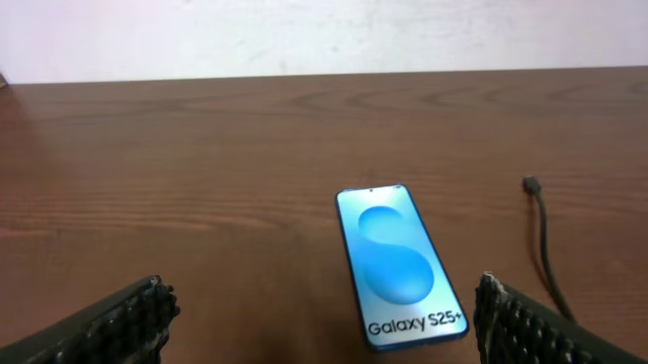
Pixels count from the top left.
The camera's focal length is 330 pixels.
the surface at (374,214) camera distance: 31 cm
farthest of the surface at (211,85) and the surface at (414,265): the surface at (211,85)
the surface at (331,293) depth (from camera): 26 cm
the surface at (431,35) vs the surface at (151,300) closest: the surface at (151,300)
